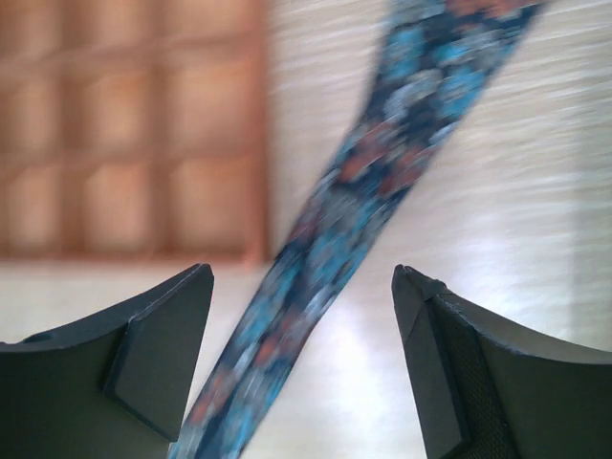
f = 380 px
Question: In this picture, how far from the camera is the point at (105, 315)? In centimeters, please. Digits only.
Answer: 8.9

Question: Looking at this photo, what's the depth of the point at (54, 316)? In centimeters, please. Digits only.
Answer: 35.7

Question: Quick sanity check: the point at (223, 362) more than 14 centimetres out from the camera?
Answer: Yes.

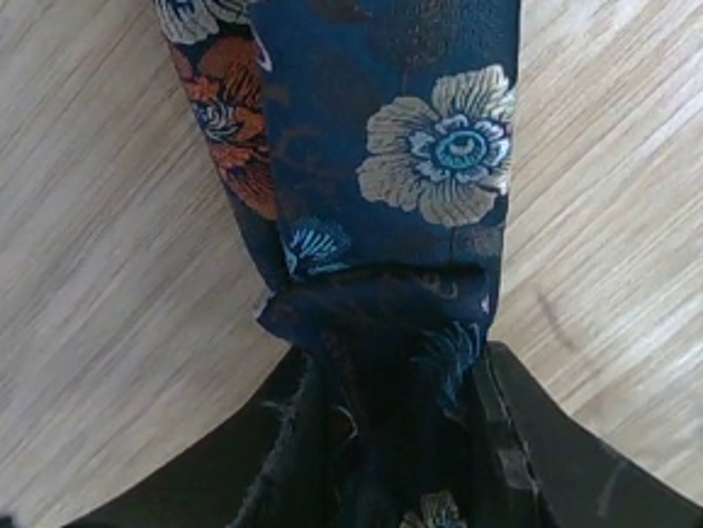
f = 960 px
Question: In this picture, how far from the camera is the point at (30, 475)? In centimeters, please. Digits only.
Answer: 16.6

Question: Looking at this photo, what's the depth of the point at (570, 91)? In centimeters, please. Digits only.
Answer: 12.8

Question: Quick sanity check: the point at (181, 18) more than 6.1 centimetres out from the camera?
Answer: Yes.

